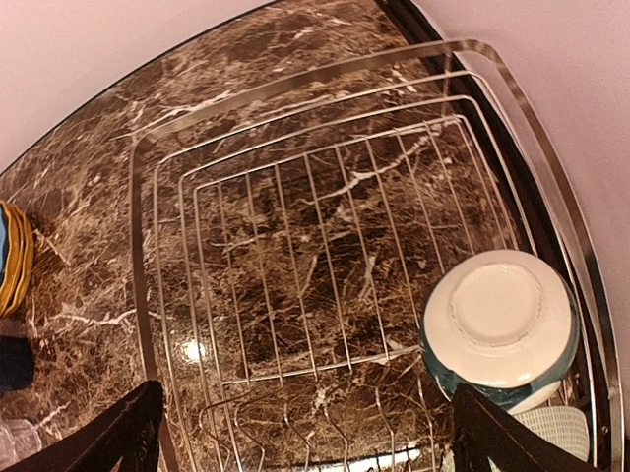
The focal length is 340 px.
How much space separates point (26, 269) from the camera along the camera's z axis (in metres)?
0.382

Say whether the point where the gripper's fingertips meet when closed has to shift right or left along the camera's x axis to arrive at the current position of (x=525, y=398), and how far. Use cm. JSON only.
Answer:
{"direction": "right", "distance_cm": 12.1}

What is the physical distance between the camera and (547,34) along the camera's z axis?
202 millimetres

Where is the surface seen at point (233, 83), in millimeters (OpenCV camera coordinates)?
(-90, -193, 388)

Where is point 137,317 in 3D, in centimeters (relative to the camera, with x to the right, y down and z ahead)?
(-18.8, 9.0, 33.9)

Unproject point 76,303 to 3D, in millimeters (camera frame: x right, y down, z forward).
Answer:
(-300, 87, 365)

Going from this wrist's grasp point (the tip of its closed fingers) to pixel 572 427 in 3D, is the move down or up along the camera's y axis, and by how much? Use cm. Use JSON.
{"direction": "down", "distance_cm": 6.9}

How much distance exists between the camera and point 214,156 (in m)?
0.365

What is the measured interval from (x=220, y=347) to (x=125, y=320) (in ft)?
0.419

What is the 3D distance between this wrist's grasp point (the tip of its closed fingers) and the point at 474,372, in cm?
11.6

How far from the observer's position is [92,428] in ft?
0.201

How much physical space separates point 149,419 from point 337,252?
0.242 m

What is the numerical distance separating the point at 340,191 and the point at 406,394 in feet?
0.651

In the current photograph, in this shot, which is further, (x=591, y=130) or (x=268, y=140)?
(x=268, y=140)

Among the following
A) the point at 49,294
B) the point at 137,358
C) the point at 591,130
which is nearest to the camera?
the point at 591,130

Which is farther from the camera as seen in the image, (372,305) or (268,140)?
(268,140)

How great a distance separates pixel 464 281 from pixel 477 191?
0.139m

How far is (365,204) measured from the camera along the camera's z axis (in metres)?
0.314

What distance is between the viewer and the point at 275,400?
0.940 feet

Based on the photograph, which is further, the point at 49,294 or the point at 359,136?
the point at 49,294

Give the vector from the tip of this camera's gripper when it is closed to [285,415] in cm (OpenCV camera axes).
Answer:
(-1.9, 11.2, 18.7)

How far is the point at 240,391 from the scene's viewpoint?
0.969ft

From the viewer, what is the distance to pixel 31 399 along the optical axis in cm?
35.2

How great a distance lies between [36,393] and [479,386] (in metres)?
0.552

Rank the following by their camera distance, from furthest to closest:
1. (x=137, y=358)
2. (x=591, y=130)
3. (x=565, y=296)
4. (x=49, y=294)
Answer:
(x=49, y=294) → (x=137, y=358) → (x=591, y=130) → (x=565, y=296)

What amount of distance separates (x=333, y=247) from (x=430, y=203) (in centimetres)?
10.1

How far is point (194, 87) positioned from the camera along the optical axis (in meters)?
0.403
